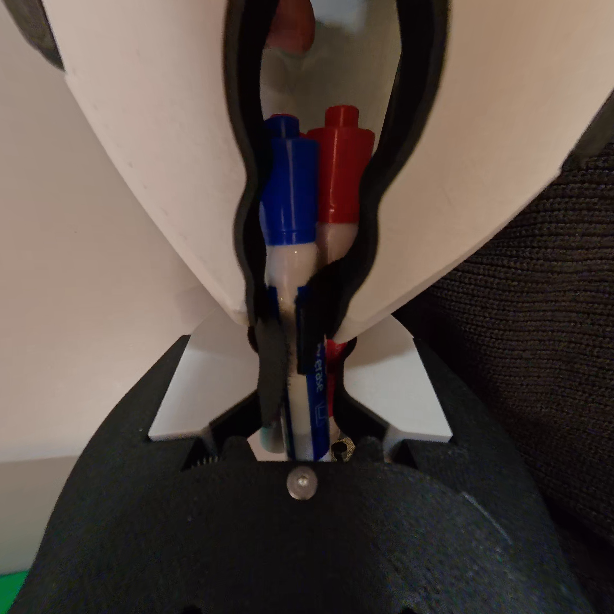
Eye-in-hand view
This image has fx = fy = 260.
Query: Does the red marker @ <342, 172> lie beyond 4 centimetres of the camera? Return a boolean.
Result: True
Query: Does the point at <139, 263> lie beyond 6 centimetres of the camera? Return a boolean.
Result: True
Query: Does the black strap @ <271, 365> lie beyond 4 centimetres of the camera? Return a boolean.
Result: True
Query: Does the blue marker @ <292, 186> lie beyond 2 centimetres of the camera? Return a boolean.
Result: True
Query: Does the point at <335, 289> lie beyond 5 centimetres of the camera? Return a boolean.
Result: True
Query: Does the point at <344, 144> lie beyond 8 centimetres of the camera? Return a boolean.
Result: False
